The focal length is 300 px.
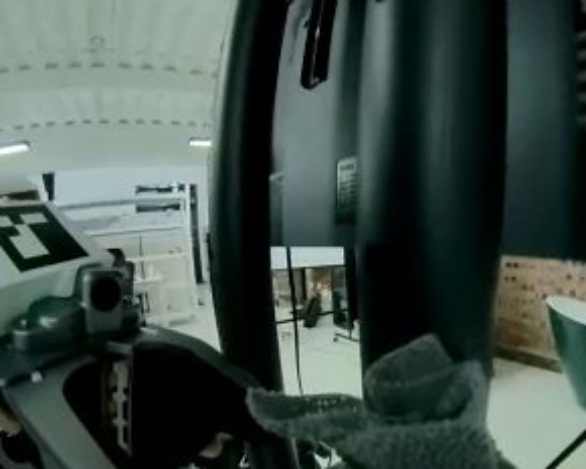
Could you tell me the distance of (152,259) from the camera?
454.2cm

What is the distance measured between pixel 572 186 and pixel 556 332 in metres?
1.94

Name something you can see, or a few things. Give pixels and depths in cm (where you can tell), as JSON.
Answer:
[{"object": "TV stand", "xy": [437, 114]}, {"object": "grey cloth", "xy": [401, 435], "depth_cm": 6.4}]

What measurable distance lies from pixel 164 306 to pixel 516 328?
4571 mm

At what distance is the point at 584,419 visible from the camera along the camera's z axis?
95.8 centimetres

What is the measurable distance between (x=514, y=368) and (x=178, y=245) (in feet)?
15.40

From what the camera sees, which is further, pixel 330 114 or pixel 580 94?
pixel 330 114

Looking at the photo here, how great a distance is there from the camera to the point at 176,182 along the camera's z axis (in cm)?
494.5

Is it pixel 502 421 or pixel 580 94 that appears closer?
pixel 580 94

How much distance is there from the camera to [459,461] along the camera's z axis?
2.23 inches

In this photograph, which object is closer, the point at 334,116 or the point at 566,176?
the point at 566,176

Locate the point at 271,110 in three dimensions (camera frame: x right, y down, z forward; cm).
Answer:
(-2.3, -11.1, 29.6)

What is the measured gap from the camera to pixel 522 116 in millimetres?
141

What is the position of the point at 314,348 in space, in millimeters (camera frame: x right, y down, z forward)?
(160, 1104, 2941)

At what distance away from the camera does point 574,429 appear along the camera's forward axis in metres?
0.92

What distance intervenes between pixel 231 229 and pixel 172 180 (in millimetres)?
5044

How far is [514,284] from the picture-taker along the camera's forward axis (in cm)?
203.7

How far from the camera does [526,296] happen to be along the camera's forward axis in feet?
6.32
